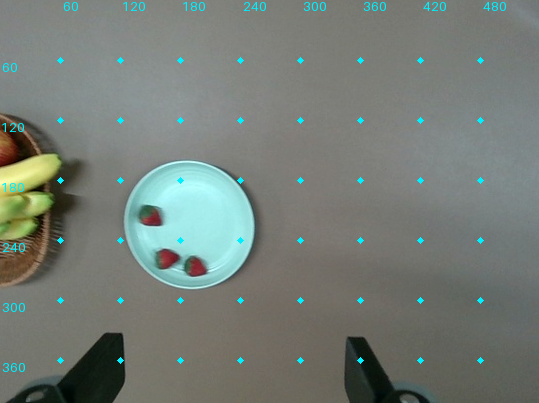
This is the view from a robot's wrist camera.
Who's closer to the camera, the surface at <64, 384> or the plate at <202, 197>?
the surface at <64, 384>
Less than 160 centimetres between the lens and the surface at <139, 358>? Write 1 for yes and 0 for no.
1
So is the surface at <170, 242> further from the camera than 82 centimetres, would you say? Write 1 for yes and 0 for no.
0
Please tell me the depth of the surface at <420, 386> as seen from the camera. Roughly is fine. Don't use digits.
sixty-one centimetres
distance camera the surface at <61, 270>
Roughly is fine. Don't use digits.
sixty-one centimetres
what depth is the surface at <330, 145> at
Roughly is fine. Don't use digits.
fifty-seven centimetres
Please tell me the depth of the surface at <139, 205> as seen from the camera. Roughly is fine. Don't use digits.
fifty-eight centimetres
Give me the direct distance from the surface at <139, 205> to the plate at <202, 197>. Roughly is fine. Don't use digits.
ten centimetres
